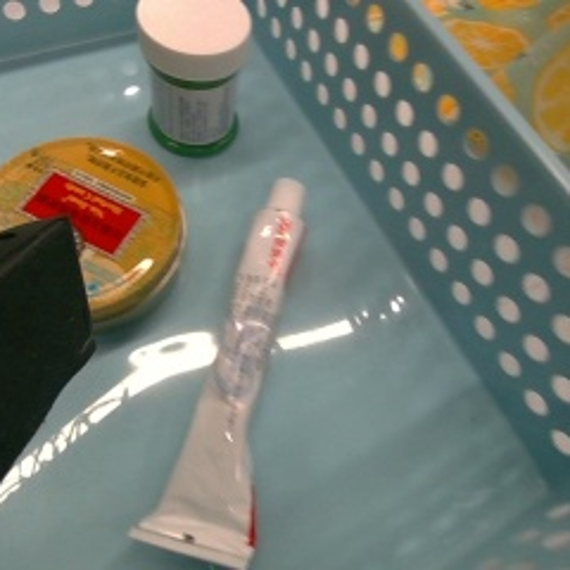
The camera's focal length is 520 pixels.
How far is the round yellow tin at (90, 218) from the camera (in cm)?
18.2
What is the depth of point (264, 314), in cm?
17.2
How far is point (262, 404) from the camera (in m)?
0.178
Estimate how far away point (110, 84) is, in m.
0.234
